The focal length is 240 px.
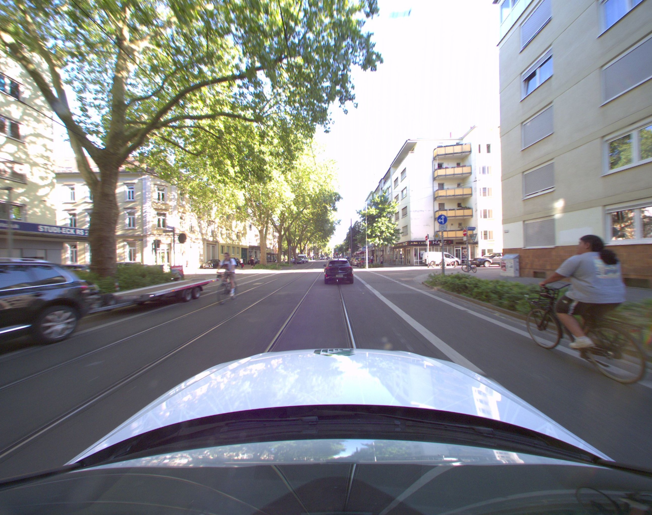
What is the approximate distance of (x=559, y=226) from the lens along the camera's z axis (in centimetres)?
1171

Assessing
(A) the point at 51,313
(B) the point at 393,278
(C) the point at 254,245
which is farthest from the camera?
(C) the point at 254,245

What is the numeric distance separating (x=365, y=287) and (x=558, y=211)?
9939mm

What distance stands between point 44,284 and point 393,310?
787 centimetres

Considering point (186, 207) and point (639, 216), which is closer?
point (639, 216)

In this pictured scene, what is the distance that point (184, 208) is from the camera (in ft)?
115

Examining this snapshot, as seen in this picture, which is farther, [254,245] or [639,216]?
[254,245]

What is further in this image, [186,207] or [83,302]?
[186,207]

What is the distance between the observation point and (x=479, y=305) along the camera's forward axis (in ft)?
25.9

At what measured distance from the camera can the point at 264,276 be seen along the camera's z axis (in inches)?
841

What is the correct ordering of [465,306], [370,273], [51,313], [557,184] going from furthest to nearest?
1. [370,273]
2. [557,184]
3. [465,306]
4. [51,313]

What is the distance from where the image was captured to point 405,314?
6630 mm

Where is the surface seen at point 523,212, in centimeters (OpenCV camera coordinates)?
(1095, -242, 1385)

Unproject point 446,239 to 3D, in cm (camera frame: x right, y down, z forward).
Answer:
(1570, -227, 3290)

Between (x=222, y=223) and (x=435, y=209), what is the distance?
37.7 metres

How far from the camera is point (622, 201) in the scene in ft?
30.0

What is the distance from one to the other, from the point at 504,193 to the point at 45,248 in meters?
32.0

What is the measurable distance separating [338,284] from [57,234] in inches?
807

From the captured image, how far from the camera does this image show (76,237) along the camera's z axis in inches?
797

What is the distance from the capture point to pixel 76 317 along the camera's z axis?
17.4 feet

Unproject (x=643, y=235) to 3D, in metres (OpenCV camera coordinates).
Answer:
(11.37, -0.74, 8.87)

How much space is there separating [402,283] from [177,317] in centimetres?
1112

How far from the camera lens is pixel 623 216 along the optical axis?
1080 centimetres
